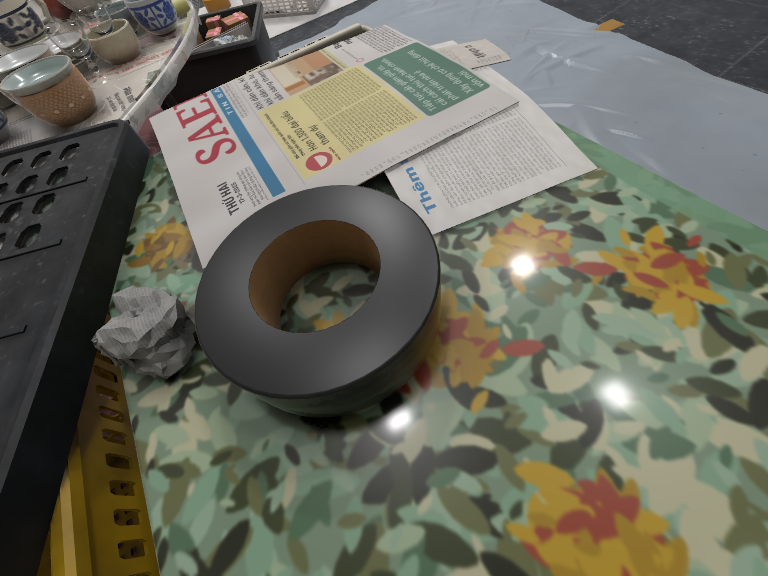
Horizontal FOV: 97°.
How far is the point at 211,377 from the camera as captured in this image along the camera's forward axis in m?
0.219

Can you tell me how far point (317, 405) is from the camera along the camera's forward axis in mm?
169

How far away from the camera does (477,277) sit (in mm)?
229

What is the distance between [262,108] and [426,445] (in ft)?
1.172

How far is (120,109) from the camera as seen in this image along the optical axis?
0.504 metres

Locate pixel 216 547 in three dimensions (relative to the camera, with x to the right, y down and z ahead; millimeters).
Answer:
(-84, 129, 169)

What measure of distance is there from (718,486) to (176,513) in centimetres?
26.4

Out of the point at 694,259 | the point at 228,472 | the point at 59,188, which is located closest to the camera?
the point at 228,472

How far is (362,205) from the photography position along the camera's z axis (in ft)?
0.712

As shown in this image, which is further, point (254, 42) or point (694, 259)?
point (254, 42)

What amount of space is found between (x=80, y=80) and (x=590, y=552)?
0.742 meters

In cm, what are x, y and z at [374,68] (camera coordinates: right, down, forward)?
(-1.0, -23.2, 35.9)

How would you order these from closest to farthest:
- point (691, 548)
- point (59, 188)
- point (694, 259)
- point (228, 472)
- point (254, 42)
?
point (691, 548)
point (228, 472)
point (694, 259)
point (59, 188)
point (254, 42)

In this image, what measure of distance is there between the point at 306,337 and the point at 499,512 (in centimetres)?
12.4

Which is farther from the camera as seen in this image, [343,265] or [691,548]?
[343,265]

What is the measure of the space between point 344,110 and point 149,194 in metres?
0.208

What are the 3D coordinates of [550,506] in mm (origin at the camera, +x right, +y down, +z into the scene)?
(78, 102, 158)

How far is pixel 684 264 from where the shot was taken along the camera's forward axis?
0.212 metres

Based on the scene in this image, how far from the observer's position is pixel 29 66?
48.6cm

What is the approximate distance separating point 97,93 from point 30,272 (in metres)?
0.466

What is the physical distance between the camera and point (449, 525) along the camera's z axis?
160 millimetres

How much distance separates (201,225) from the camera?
27.9 centimetres

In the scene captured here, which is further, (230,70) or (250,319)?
(230,70)
